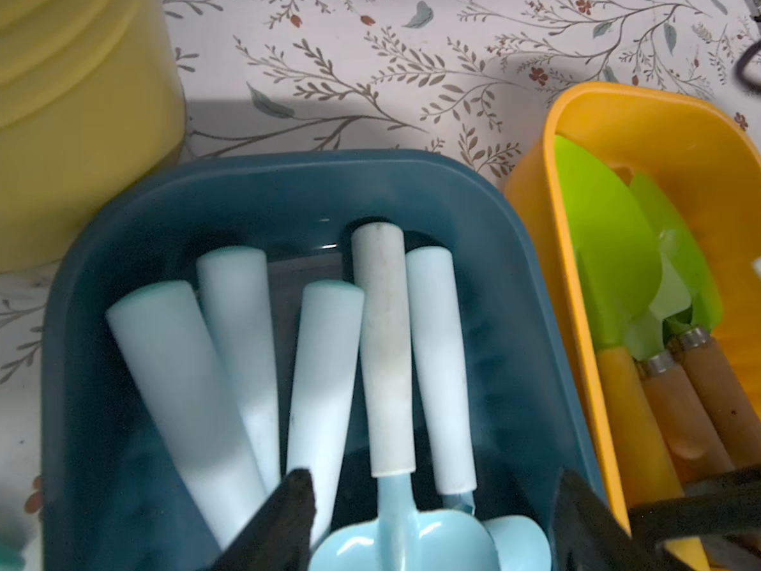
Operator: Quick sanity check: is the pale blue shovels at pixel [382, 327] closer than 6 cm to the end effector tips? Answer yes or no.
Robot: No
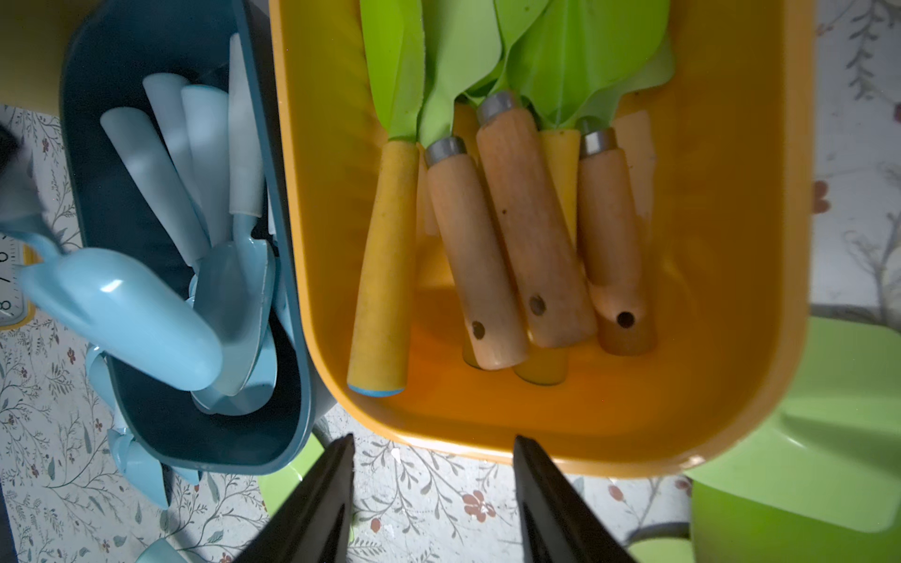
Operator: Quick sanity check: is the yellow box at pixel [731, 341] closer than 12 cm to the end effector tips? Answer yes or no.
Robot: Yes
